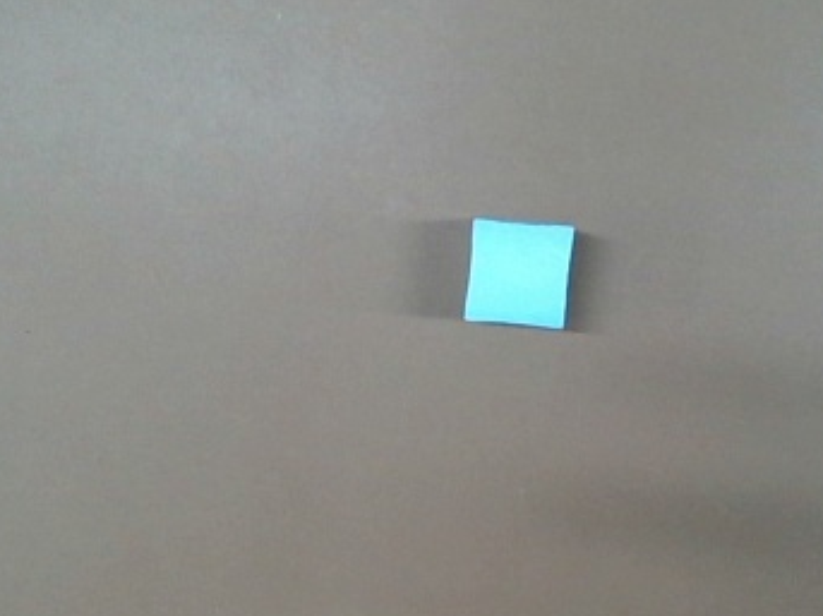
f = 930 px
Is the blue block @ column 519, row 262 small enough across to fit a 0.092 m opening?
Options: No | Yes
Yes

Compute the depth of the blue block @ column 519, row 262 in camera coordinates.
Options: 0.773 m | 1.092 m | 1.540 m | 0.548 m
0.548 m

